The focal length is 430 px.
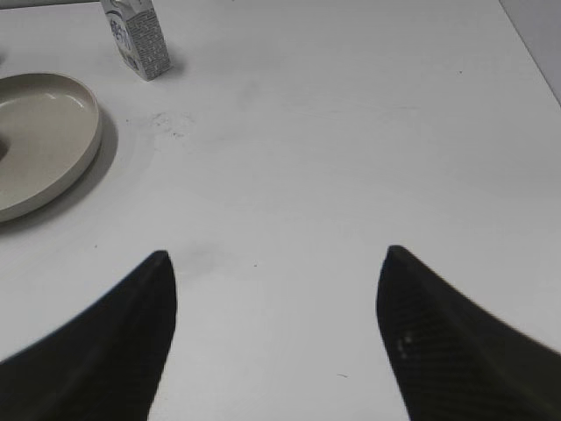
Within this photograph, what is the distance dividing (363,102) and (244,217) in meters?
0.188

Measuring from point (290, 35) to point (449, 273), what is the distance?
0.357 metres

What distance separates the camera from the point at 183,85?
1.679ft

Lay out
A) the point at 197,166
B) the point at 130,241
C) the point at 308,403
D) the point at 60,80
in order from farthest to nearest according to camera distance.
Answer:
the point at 60,80 → the point at 197,166 → the point at 130,241 → the point at 308,403

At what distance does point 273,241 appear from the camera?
1.235 ft

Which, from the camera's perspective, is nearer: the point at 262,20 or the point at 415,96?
the point at 415,96

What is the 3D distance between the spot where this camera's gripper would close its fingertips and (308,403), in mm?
215

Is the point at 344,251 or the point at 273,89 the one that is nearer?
the point at 344,251

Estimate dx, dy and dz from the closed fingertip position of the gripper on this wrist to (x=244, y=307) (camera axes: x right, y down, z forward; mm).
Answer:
(-30, 65, 224)

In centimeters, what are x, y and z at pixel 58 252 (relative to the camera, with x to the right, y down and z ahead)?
(-20.3, 5.2, 39.3)

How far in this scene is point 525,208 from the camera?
368 mm

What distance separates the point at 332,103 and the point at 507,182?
19.0 centimetres

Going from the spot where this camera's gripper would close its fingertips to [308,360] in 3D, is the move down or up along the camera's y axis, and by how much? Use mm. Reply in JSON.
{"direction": "down", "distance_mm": 96}

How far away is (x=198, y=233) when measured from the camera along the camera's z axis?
15.33 inches

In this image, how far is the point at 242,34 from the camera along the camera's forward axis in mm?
559

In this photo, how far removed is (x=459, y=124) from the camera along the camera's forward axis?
0.435m

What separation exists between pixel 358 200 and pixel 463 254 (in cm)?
9.8

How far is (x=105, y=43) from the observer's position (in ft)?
1.900

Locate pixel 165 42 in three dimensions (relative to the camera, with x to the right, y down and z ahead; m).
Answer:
(-0.145, -0.189, 0.537)

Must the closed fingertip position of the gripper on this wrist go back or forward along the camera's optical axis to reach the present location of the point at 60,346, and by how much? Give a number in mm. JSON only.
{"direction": "back", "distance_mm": 49}

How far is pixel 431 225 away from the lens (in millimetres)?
369

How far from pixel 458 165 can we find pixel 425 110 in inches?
3.03

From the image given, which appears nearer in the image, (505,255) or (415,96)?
(505,255)

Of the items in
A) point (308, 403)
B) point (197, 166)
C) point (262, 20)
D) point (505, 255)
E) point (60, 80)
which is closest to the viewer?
point (308, 403)

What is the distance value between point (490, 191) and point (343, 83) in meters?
0.199

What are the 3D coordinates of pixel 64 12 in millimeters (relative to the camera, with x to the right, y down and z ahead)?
(-317, -265, 632)

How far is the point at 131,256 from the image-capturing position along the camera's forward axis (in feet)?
1.256
